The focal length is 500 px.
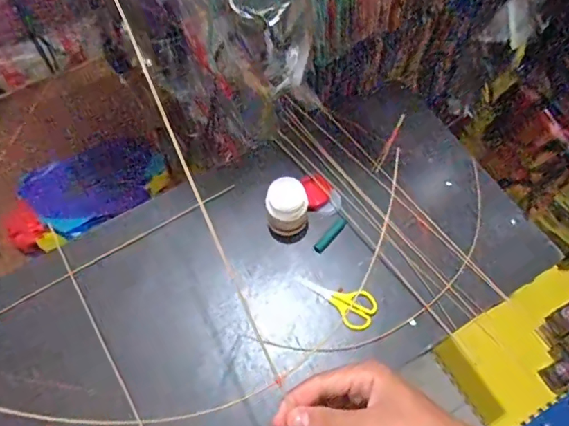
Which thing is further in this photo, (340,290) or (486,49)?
(486,49)

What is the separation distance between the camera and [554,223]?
4.548 feet

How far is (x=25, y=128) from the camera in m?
1.34

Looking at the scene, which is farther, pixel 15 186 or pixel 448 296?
pixel 15 186

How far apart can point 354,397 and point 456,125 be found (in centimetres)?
114.7

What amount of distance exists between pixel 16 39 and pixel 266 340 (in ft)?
4.00

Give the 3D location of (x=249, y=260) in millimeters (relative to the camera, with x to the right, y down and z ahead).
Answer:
(-49, 67, 706)

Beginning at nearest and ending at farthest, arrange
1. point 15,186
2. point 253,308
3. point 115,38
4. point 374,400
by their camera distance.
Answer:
1. point 374,400
2. point 253,308
3. point 15,186
4. point 115,38

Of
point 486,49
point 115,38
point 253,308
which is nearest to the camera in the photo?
point 253,308

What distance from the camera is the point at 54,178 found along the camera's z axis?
1366 mm

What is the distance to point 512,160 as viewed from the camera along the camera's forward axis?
1.39m

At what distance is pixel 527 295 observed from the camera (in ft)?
4.50

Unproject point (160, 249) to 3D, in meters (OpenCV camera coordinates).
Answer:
(-0.180, 0.054, 0.724)

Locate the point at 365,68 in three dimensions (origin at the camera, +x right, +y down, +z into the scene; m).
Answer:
(0.161, -0.285, 0.979)

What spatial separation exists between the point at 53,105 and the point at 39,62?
172 mm

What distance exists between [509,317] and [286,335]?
3.158 feet

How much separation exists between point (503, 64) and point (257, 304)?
3.179 ft

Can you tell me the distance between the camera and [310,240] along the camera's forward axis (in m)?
0.72

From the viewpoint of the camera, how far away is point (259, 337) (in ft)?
2.20

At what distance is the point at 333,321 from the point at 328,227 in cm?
13.9

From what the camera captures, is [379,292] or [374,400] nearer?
[374,400]

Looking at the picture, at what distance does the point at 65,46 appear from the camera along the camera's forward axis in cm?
146.2

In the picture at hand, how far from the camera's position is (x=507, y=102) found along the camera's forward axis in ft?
4.41
